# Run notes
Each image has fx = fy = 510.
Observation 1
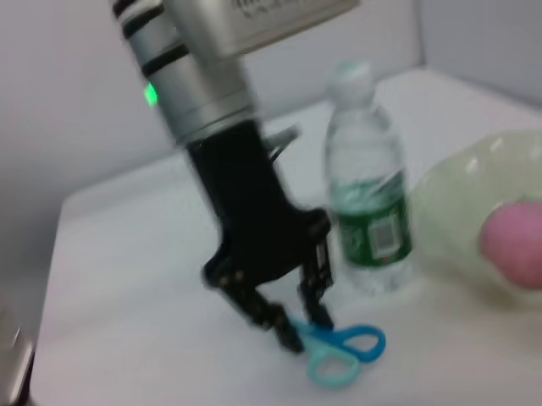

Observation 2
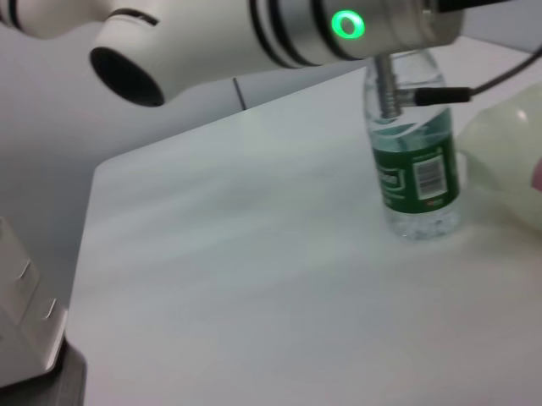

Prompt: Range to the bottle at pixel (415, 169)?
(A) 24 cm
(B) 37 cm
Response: (B) 37 cm

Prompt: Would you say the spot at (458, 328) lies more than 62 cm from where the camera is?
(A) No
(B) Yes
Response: (A) No

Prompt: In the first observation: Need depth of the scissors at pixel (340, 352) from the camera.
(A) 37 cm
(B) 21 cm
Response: (A) 37 cm

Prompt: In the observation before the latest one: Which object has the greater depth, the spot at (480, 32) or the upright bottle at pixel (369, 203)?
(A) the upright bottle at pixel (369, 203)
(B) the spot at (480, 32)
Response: (B) the spot at (480, 32)

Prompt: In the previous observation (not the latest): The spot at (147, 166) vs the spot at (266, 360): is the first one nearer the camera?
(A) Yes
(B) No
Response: (B) No

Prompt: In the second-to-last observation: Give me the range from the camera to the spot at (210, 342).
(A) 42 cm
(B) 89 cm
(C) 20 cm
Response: (A) 42 cm

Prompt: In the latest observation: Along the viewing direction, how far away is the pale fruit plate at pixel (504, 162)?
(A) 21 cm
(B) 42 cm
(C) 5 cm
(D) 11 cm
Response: (B) 42 cm

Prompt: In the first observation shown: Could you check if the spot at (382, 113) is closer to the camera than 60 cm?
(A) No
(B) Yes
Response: (B) Yes

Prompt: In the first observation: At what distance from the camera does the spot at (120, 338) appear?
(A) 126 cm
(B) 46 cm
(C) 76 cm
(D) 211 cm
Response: (B) 46 cm

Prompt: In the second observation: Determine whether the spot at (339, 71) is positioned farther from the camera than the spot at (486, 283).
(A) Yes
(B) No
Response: (A) Yes

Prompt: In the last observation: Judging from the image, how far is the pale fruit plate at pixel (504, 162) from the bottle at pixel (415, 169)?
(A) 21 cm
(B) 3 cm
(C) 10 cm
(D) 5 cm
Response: (C) 10 cm

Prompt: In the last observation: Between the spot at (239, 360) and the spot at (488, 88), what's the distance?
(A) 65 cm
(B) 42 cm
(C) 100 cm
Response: (B) 42 cm

